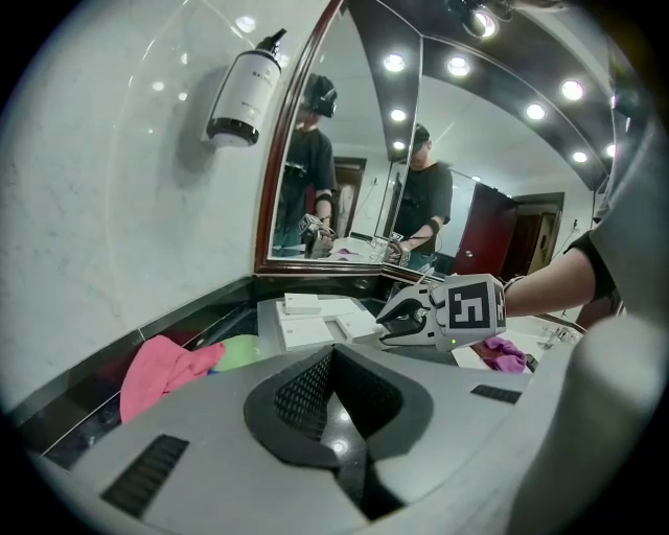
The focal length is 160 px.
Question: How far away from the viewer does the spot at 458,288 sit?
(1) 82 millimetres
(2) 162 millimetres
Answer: (2)

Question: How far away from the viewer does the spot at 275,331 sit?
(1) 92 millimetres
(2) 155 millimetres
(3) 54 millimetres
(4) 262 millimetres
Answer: (4)

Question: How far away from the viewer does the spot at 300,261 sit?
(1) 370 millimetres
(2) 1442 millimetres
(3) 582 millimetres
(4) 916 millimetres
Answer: (1)

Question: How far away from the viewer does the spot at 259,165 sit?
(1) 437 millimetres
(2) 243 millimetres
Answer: (2)

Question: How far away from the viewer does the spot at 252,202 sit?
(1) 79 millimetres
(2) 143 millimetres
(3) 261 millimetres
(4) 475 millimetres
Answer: (3)

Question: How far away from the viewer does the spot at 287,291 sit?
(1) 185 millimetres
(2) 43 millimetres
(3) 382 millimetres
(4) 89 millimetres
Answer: (3)

